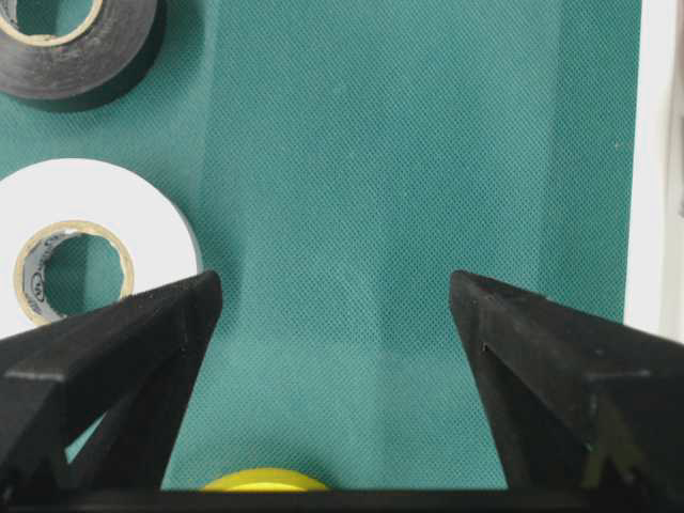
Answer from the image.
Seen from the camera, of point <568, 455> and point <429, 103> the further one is point <429, 103>.
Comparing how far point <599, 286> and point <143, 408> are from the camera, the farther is point <599, 286>.
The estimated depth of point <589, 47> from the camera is 24.8 centimeters.
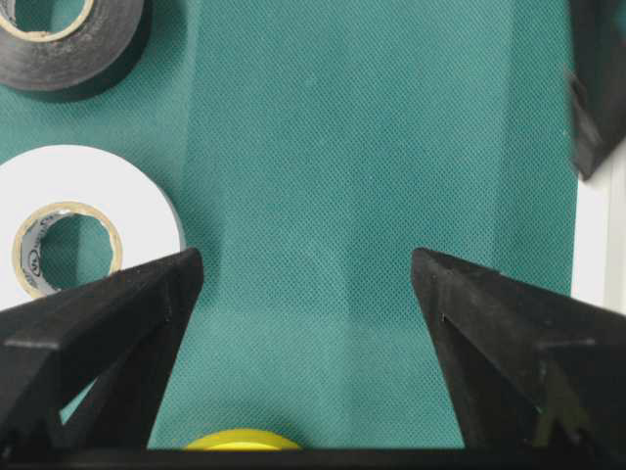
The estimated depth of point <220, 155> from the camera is 23.8 centimeters.
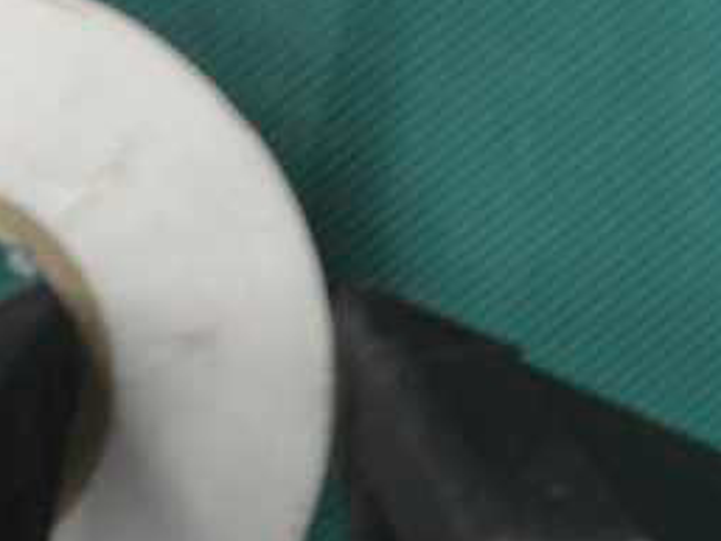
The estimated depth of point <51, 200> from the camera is 15.5 centimeters.
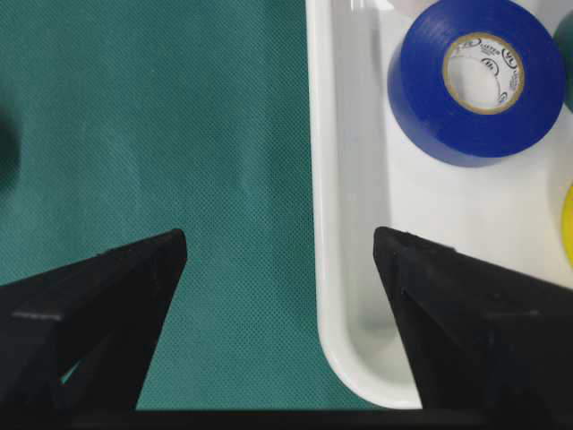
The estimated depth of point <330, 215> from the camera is 21.1 centimeters.
